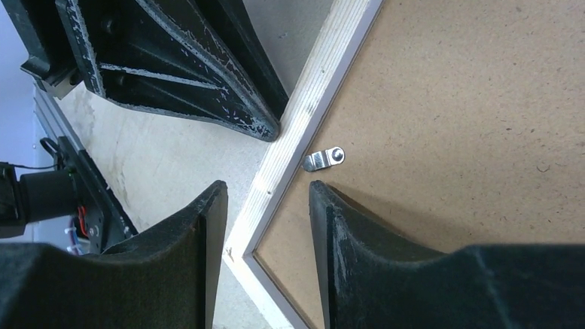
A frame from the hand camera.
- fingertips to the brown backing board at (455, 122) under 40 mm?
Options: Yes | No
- No
